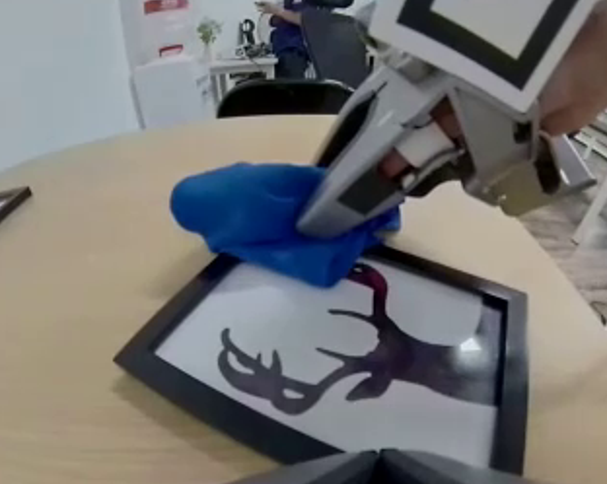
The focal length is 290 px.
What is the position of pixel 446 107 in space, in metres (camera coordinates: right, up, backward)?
(0.056, 0.059, -0.112)

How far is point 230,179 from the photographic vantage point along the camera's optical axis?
0.18 meters

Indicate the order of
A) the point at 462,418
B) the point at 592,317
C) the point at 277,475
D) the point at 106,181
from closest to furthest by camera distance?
the point at 277,475 < the point at 462,418 < the point at 592,317 < the point at 106,181

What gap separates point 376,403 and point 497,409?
0.06 metres

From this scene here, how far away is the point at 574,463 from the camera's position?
0.08 meters

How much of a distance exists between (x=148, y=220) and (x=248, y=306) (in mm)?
167

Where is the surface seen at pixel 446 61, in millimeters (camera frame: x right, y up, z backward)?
(46, 66, -91)

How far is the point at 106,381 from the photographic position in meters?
0.14

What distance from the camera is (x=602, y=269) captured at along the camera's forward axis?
1.26 meters

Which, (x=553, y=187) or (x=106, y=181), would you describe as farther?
(x=106, y=181)

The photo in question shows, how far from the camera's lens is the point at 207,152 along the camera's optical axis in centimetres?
41.4

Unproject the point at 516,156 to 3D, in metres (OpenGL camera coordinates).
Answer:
(0.088, 0.042, -0.106)

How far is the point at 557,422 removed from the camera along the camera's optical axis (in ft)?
0.32

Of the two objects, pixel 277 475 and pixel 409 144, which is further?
pixel 409 144

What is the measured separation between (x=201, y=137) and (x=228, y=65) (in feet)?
5.53

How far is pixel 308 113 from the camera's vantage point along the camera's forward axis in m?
0.83

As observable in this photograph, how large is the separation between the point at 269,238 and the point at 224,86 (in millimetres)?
2787

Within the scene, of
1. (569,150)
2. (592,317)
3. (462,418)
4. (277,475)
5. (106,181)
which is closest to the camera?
(277,475)

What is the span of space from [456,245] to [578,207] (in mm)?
2732

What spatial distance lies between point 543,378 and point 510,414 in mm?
47

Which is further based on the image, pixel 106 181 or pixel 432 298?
pixel 106 181

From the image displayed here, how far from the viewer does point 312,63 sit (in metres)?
1.16

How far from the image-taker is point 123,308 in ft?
0.62
